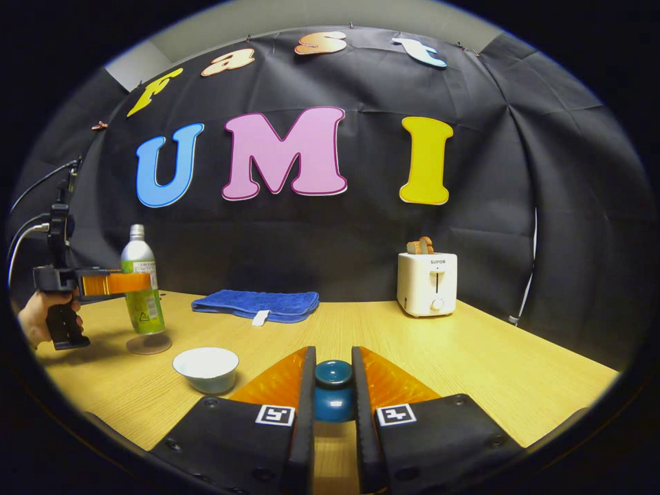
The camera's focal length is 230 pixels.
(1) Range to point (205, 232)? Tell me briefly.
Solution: Roughly 628mm from the viewpoint.
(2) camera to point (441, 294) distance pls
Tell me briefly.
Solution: About 423mm.
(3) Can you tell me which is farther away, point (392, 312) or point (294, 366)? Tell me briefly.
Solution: I think point (392, 312).
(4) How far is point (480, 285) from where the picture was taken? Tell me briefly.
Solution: The depth is 522mm.
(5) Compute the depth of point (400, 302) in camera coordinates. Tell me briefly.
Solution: It's roughly 557mm from the lens.
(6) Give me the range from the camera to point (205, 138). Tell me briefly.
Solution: It's 568mm away.
